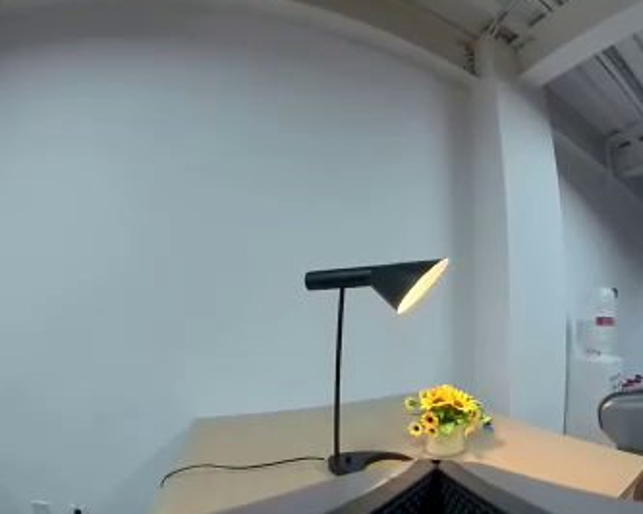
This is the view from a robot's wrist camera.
| sensor-to-pixel column 528, row 130 distance (millimetres) | 1377 |
| pixel column 474, row 101 minus pixel column 503, row 248 depth (millimetres) | 346 |
| more remote of pixel column 439, row 236 and pixel column 634, row 416 | pixel column 439, row 236 |
| which farther pixel column 211, row 377 or pixel column 244, row 190 | pixel column 244, row 190 |
